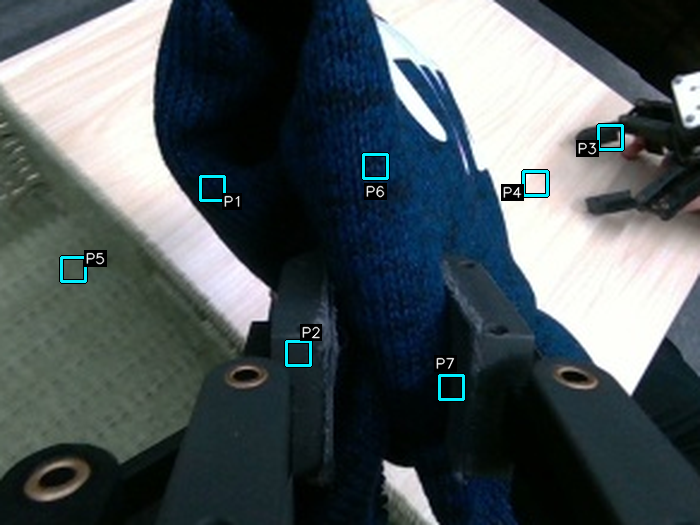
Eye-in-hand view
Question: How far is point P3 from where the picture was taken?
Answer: Close to 546 millimeters.

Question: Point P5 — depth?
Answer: 384 millimeters from the camera.

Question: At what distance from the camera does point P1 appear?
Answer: 102 millimeters or so.

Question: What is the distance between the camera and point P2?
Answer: Depth: 77 millimeters.

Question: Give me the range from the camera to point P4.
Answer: 537 millimeters, roughly.

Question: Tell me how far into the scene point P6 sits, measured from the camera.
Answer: Approximately 83 millimeters.

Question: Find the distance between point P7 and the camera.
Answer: It's roughly 90 millimeters from the lens.

